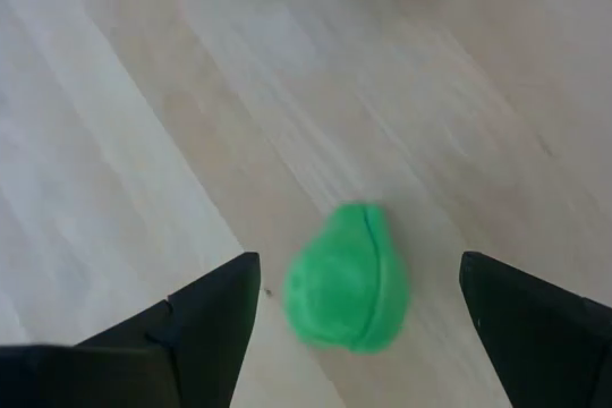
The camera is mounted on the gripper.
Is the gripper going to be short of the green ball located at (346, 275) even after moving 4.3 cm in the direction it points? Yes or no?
no
